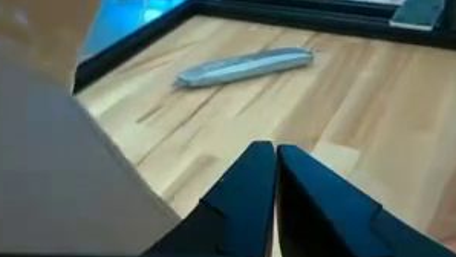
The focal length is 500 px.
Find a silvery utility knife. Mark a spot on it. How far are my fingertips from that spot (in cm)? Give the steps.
Where the fingertips would meet: pixel (273, 169), depth ~ 11.0 cm
Silvery utility knife: pixel (242, 68), depth ~ 54.8 cm
Forward = object depth - fingertip depth = 54.8 - 11.0 = 43.8 cm
Right of the fingertips ~ 0.6 cm
Down from the fingertips ~ -3.5 cm
Total distance = sqrt(forward**2 + right**2 + down**2) = sqrt(43.8**2 + 0.6**2 + (-3.5)**2) = 43.9 cm
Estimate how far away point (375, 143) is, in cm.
42.6
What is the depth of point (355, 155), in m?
0.412
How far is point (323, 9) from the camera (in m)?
0.681
